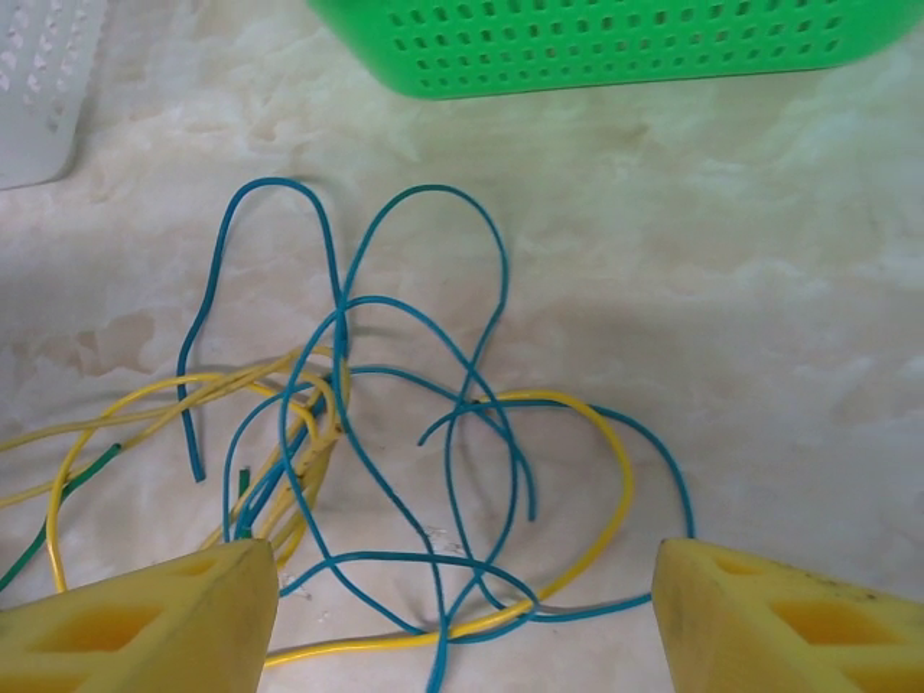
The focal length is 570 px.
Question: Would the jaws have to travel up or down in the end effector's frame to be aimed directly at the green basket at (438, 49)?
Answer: up

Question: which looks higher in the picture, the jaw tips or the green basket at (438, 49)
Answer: the green basket at (438, 49)

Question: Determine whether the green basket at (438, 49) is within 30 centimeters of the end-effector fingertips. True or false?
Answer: true

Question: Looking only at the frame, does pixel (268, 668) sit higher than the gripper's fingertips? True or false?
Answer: false

